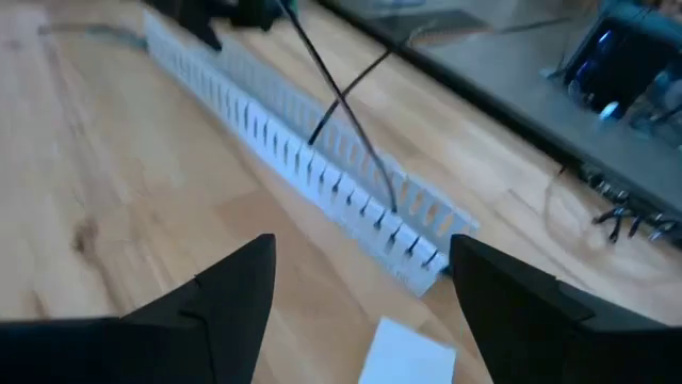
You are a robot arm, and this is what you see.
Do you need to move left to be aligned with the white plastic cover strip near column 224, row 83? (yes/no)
Yes
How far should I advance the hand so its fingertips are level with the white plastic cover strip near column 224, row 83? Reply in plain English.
The forward offset of the white plastic cover strip near column 224, row 83 from the gripper's fingertips along the gripper's pointing direction is 0.249 meters.
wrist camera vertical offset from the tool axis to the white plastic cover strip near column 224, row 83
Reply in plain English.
The up/down move of the end effector in its own frame that lines it up with the white plastic cover strip near column 224, row 83 is 0.037 meters up.
